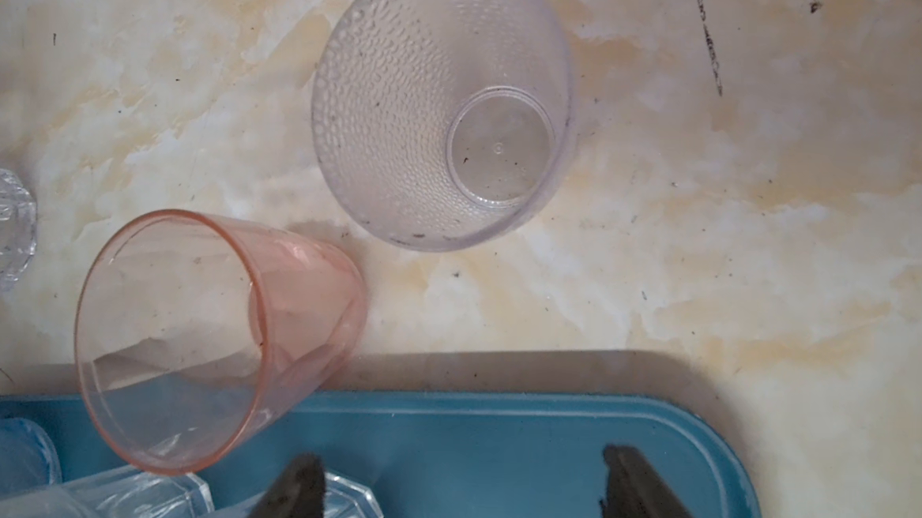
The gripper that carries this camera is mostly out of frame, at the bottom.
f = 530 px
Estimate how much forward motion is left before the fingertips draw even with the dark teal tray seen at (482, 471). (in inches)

3.0

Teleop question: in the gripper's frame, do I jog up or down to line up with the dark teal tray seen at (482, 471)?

down

